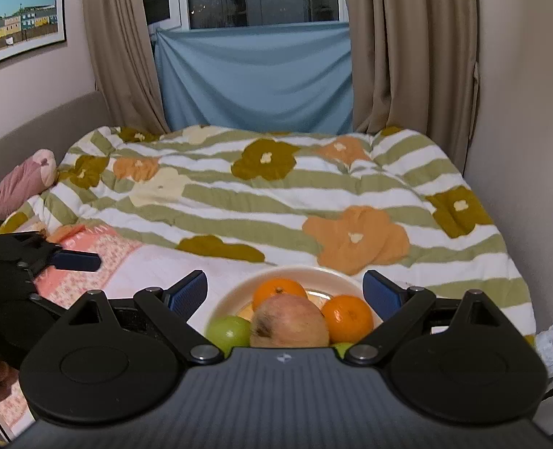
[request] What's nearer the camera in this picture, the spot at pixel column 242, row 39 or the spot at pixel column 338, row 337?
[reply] spot at pixel column 338, row 337
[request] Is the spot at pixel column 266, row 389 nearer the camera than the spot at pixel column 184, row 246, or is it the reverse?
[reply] spot at pixel column 266, row 389
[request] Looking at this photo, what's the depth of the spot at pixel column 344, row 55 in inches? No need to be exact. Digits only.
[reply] 45
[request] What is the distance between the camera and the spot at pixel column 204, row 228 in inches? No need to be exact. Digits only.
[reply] 30
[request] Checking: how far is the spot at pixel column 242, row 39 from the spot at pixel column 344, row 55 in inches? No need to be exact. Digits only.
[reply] 22
